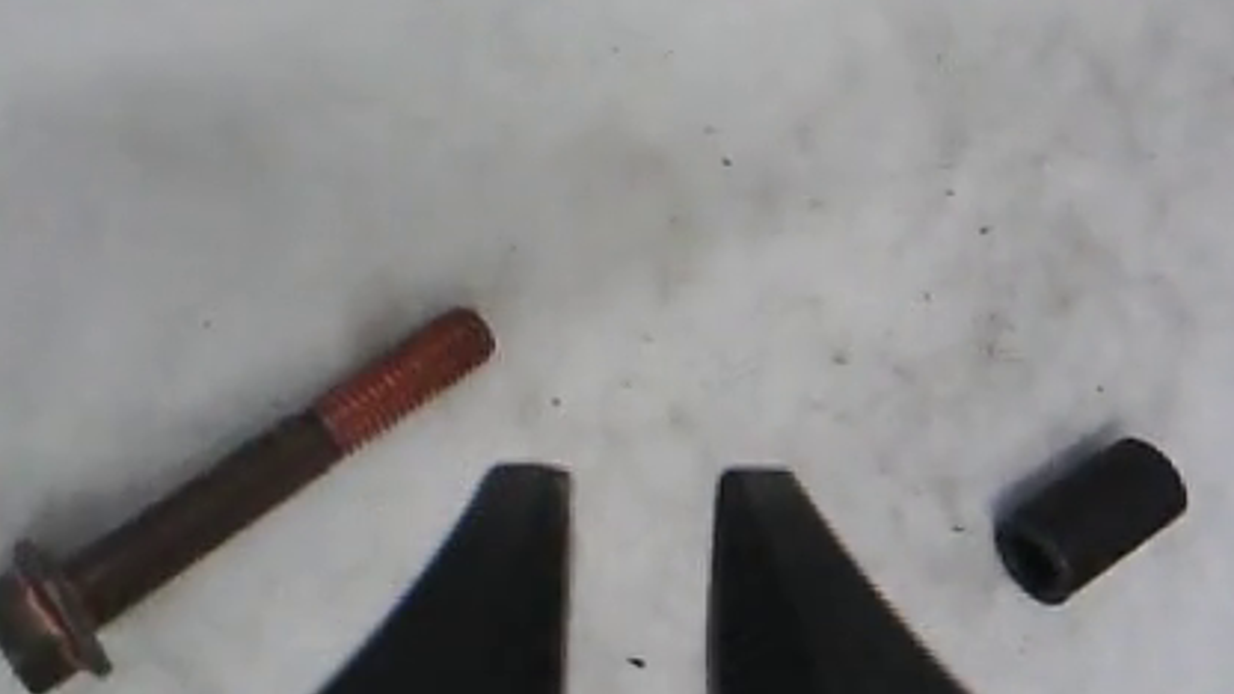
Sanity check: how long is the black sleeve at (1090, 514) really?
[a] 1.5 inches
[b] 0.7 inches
[a] 1.5 inches
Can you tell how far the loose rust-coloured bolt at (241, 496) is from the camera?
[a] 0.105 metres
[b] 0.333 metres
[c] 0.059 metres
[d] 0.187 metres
[d] 0.187 metres
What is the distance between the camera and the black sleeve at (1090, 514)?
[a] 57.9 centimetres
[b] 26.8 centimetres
[b] 26.8 centimetres
